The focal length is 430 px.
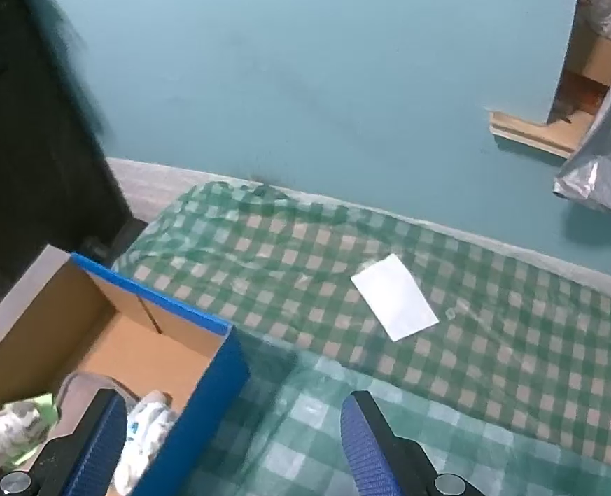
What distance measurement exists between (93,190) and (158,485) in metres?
1.078

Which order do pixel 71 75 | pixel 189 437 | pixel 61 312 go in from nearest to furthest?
1. pixel 189 437
2. pixel 61 312
3. pixel 71 75

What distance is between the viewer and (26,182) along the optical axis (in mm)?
931

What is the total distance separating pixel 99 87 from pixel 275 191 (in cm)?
53.8

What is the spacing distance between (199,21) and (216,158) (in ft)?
1.263

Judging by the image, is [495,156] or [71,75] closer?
[495,156]

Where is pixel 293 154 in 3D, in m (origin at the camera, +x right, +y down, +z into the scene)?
(-0.024, -0.213, 0.969)

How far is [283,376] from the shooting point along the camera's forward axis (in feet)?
1.514

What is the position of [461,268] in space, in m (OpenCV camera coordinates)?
(0.349, 0.039, 0.920)

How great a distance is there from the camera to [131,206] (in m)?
1.369

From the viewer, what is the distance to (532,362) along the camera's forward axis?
0.803 metres

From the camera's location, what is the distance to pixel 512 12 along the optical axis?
0.549 meters

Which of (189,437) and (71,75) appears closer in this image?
(189,437)

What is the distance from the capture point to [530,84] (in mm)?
632

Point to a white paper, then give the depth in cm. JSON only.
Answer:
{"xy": [396, 296], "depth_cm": 90.0}

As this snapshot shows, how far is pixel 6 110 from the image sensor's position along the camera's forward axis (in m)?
0.808

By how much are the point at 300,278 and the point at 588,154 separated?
2.152 feet

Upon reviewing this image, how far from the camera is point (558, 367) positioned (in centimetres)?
78.8
